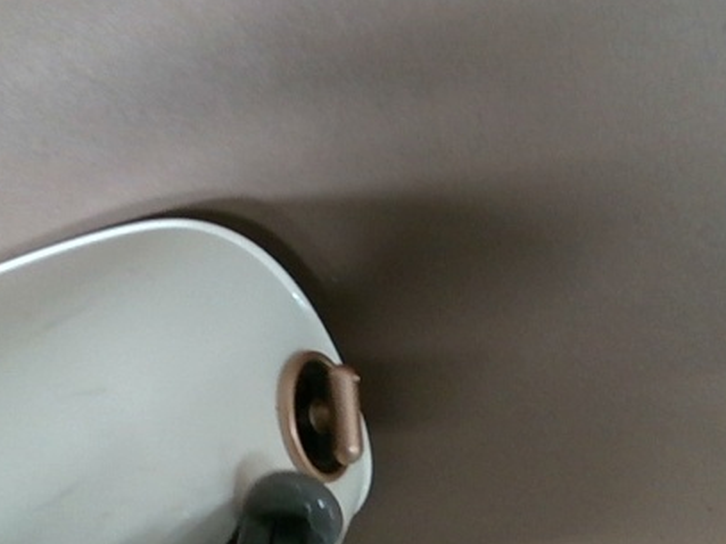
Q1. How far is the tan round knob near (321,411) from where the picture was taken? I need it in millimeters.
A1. 203

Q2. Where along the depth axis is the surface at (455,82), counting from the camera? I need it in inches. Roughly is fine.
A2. 8

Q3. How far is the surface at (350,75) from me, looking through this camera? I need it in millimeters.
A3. 203

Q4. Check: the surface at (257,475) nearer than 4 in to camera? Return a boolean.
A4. false

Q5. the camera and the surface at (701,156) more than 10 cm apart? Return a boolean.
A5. true

